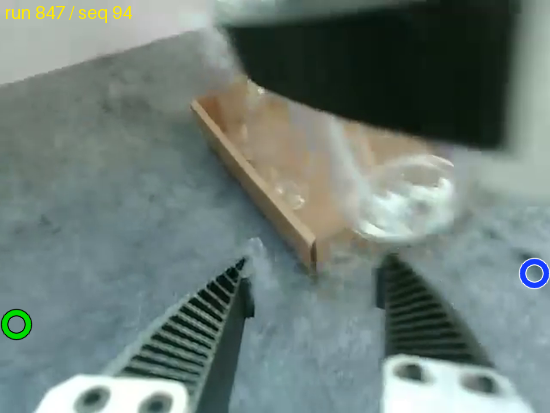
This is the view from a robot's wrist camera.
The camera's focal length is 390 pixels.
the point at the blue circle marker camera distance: 23.0 centimeters
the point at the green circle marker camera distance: 24.8 centimeters
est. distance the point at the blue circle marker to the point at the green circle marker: 32.1 centimeters
